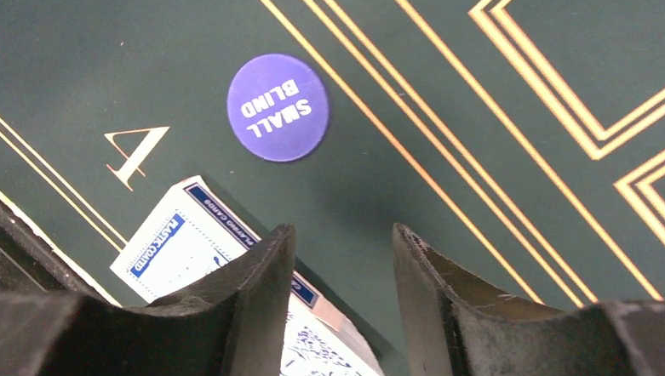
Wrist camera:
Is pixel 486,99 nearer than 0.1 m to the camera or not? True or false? false
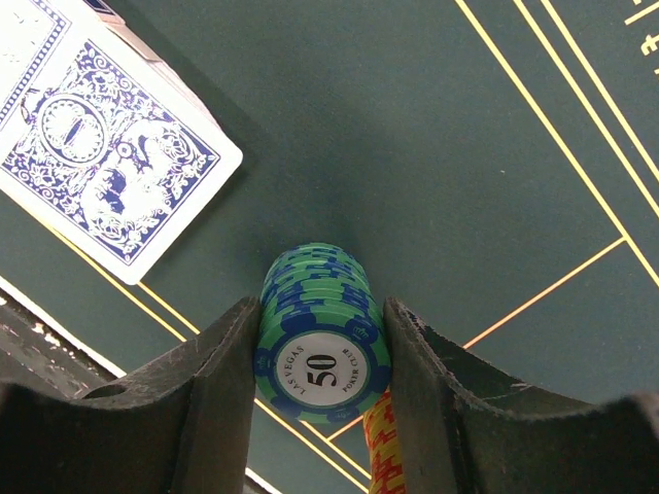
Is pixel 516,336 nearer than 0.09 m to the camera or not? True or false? false
